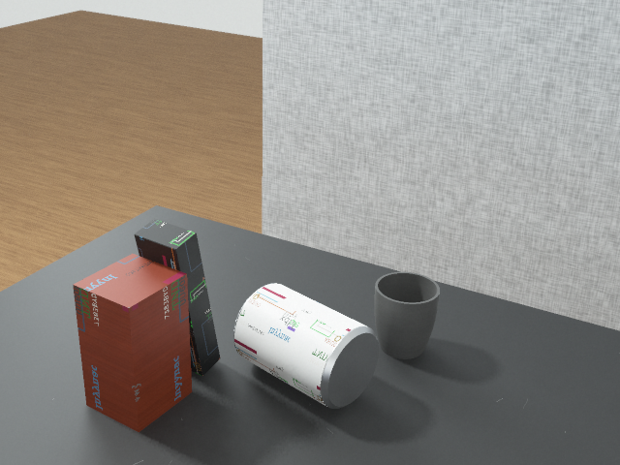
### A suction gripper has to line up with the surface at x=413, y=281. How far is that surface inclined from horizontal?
approx. 89°

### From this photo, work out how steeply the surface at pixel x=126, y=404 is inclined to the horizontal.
approx. 90°

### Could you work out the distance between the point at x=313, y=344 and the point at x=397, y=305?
approx. 10.1 cm

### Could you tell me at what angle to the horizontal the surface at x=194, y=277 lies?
approx. 90°

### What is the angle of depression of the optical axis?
approx. 26°

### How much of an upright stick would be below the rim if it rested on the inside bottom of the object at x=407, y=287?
approx. 6.2 cm

